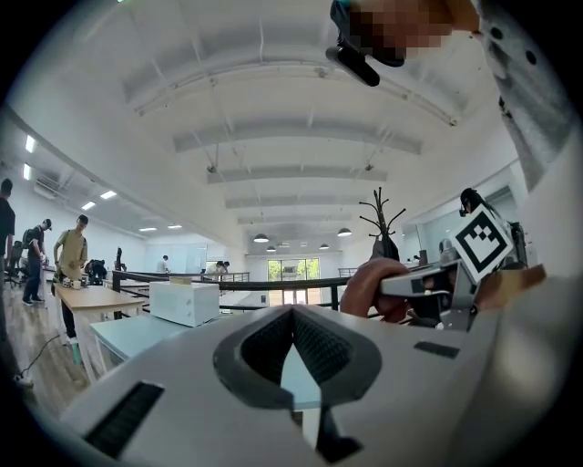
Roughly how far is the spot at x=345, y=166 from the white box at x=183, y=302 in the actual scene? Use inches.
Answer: Looks like 165.6 in.
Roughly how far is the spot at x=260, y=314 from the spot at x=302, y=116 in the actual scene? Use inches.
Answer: Looks like 116.9 in.
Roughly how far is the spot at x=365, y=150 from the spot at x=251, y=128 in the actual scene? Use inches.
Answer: Looks like 103.2 in.
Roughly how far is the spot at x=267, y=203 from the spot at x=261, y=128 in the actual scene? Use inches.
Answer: Looks like 105.0 in.
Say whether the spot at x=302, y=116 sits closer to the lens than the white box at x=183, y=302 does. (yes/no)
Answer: No.
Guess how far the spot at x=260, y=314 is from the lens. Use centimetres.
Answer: It's 8.8 cm away.
